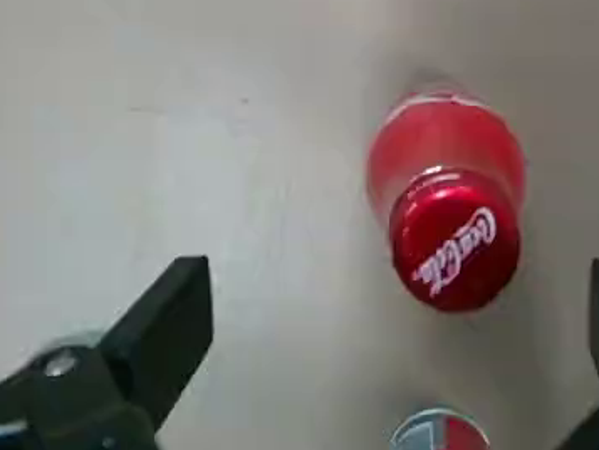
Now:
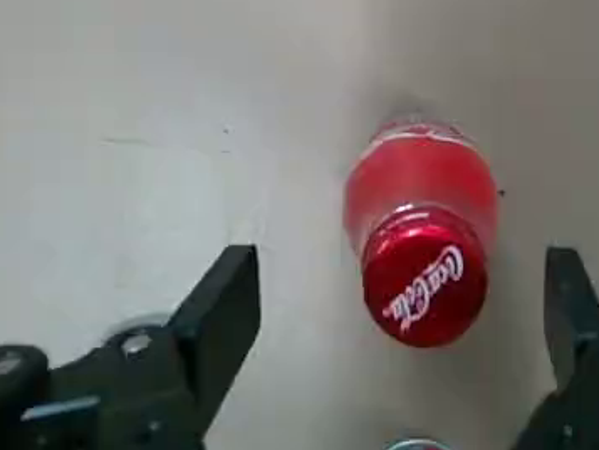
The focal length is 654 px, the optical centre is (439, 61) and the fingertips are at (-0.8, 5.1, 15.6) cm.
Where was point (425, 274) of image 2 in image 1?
[457, 237]
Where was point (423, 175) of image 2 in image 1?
[450, 138]
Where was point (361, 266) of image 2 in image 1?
[387, 229]
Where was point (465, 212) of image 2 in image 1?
[496, 174]
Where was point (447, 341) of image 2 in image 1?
[480, 305]
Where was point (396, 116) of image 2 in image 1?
[419, 86]
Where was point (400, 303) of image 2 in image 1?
[429, 266]
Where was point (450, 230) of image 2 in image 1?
[481, 192]
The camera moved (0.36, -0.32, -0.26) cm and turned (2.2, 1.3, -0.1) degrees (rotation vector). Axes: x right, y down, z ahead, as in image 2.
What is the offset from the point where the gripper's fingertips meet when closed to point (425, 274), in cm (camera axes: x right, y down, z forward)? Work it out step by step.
Same point in image 1: (457, 237)
Lens distortion: small
Without the rotation = (457, 237) rotated by (-2.2, -1.3, 0.1) degrees = (442, 264)
Shift in x = 442 − 425 = 17 px
Pixels from centre = 442 − 439 = 3 px
Depth = (focal length × move right − pixels from centre × move ahead) / shift = (654 × 0.36 − 3 × (-0.26)) / 17 = (235.44 − (-0.78)) / 17 = 236.22 / 17 = 13.9 cm
Right of the camera = (x − centre x) × depth / focal length = (425 − 439) × 13.9 / 654 = -0.3 cm
Down from the camera = (y − centre y) × depth / focal length = (274 − 61) × 13.9 / 654 = 4.5 cm
Offset = (right, down, depth) − fingertips = (-0.3, 4.5, 13.9) − (-0.8, 5.1, 15.6) = (0.5, -0.6, -1.7) cm
Between the fingers? yes
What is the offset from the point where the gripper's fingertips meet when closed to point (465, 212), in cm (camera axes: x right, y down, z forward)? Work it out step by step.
Same point in image 1: (496, 174)
Lens distortion: small
Without the rotation = (496, 174) rotated by (-2.2, -1.3, 0.1) degrees = (481, 200)
Shift in x = 481 − 465 = 16 px
Pixels from centre = 481 − 439 = 42 px
Depth = (focal length × move right − pixels from centre × move ahead) / shift = (654 × 0.36 − 42 × (-0.26)) / 16 = (235.44 − (-10.92)) / 16 = 246.36 / 16 = 15.4 cm
Right of the camera = (x − centre x) × depth / focal length = (465 − 439) × 15.4 / 654 = 0.6 cm
Down from the camera = (y − centre y) × depth / focal length = (212 − 61) × 15.4 / 654 = 3.6 cm
Offset = (right, down, depth) − fingertips = (0.6, 3.6, 15.4) − (-0.8, 5.1, 15.6) = (1.4, -1.5, -0.2) cm
Between the fingers? maybe
